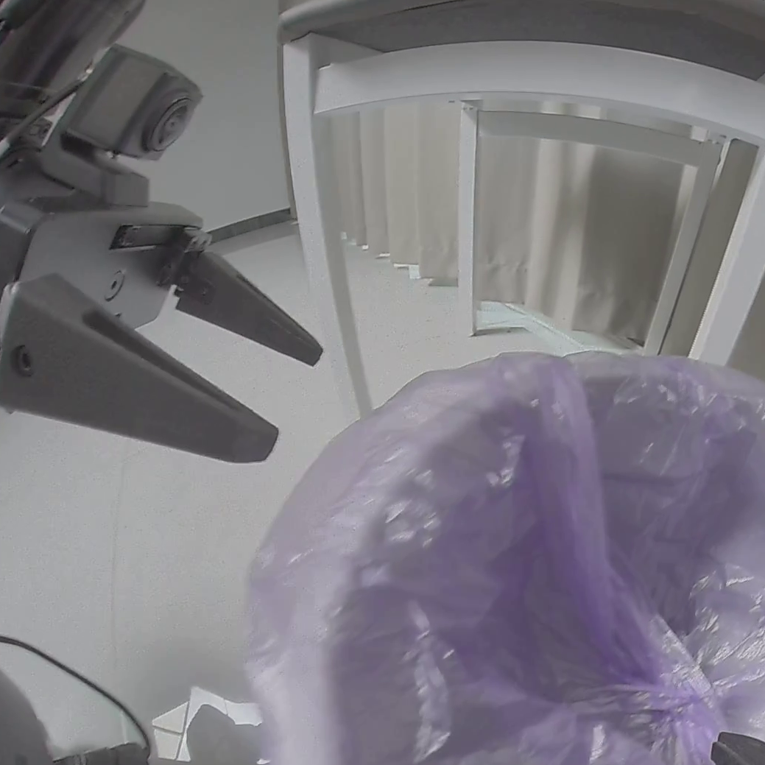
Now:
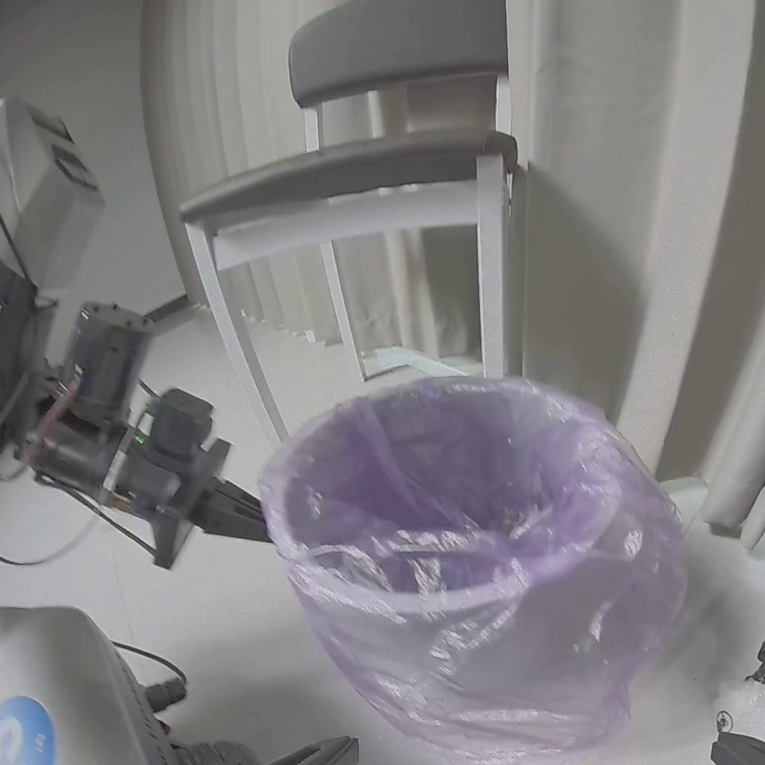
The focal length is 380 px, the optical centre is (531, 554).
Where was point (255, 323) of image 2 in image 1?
[353, 246]
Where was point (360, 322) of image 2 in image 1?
[482, 263]
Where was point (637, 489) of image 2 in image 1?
moved
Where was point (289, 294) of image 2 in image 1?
[400, 219]
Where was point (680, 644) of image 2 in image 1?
out of view
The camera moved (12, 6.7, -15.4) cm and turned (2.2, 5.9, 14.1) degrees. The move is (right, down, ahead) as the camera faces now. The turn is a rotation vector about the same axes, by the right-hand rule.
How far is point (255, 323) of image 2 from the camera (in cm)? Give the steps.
Match in image 1: (353, 246)
Lens distortion: too large to triangulate
Depth ≈ 115.2 cm
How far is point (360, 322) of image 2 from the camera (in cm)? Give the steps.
Match in image 1: (482, 263)
Lens distortion: too large to triangulate
Depth ≈ 78.7 cm
